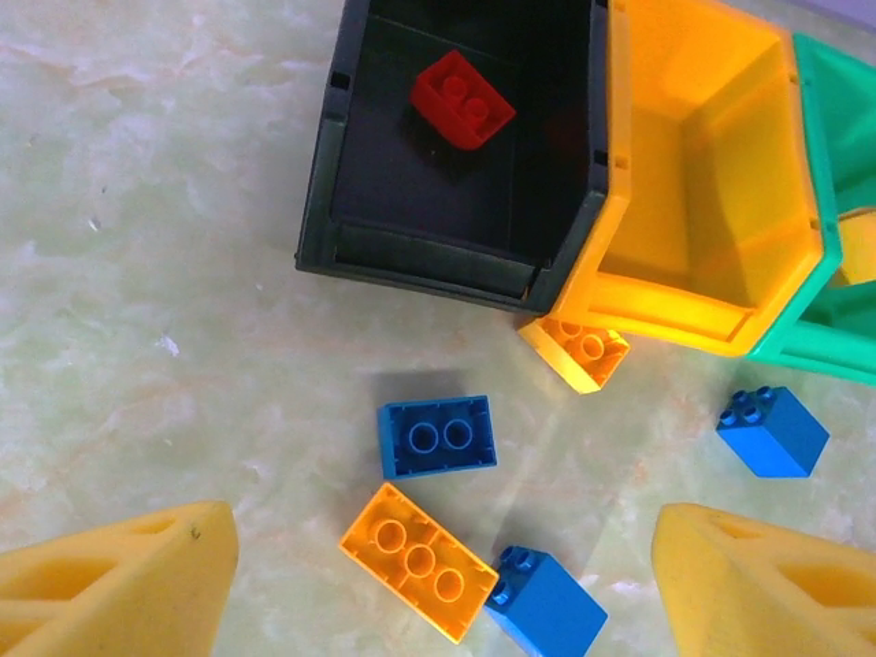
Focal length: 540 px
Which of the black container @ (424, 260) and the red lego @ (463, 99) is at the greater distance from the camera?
The red lego.
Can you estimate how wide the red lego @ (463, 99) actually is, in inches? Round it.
About 2 in.
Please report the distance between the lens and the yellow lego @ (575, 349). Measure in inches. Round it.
About 11 in.
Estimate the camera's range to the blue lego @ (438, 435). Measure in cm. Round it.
About 24 cm.
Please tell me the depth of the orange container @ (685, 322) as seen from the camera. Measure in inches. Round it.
About 11 in.
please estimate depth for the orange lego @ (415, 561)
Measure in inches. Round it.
About 9 in.
